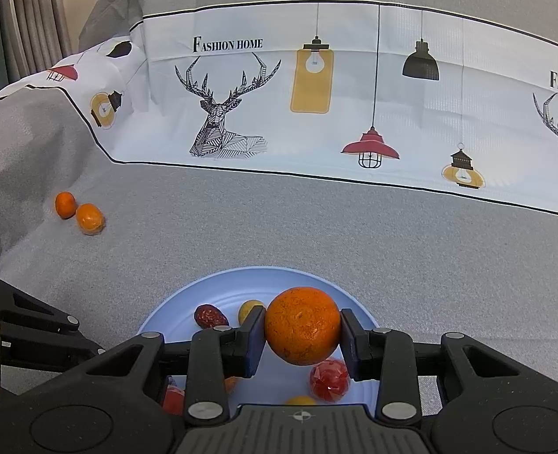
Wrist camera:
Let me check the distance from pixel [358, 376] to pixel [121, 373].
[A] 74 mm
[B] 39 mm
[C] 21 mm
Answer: A
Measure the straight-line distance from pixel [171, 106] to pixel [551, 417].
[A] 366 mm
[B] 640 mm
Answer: B
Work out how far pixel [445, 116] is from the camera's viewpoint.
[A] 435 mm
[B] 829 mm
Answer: A
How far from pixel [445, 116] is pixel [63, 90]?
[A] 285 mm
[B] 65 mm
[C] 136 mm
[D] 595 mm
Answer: D
